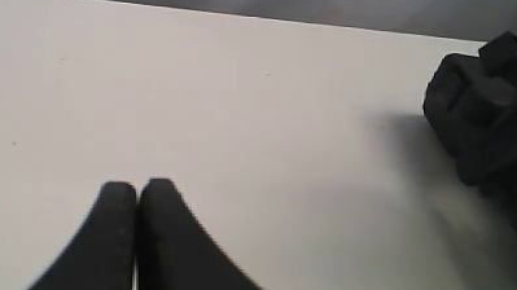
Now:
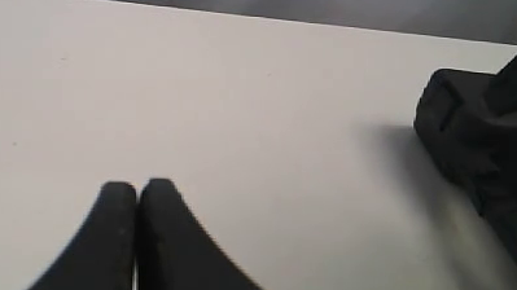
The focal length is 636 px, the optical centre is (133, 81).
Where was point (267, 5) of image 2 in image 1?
[266, 5]
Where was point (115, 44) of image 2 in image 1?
[116, 42]
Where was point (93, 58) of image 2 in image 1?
[94, 56]
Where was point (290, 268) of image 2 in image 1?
[293, 262]
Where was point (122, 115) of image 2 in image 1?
[123, 112]
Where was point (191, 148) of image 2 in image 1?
[192, 144]
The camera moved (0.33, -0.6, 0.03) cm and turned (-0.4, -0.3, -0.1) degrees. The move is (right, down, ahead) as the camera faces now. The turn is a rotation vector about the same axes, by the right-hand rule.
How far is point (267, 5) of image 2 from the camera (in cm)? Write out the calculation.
Match in image 1: (266, 5)
Lens distortion: small
Without the rotation = (266, 5) rotated by (0.4, 0.3, 0.1) degrees = (270, 1)
Disparity in y = 1 - 5 = -4 px, too small to triangulate
Depth: about 88.9 cm
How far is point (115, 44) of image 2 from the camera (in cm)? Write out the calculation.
Match in image 1: (116, 42)
Lens distortion: small
Without the rotation = (116, 42) rotated by (0.4, 0.3, 0.1) degrees = (119, 38)
Disparity in y = 38 - 44 = -6 px, too small to triangulate
Depth: about 61.7 cm
